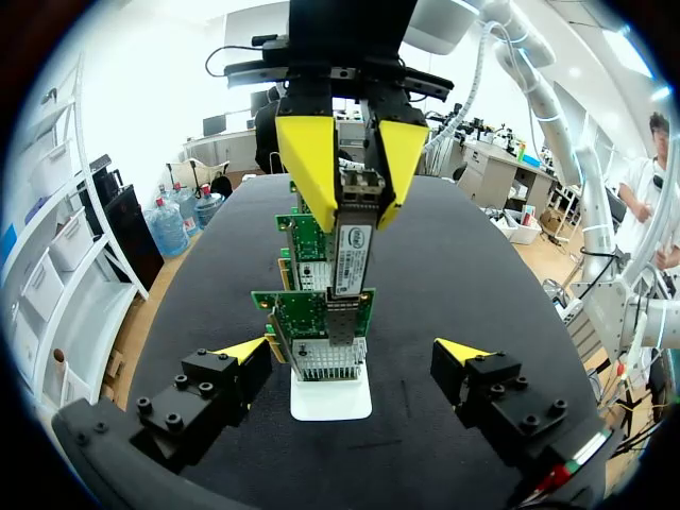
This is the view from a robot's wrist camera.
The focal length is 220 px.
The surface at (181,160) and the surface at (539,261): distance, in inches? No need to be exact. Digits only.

159

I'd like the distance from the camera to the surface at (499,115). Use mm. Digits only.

2117

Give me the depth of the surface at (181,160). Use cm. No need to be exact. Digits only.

190

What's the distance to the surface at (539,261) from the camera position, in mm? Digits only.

1602

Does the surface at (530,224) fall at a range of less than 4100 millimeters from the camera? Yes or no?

yes

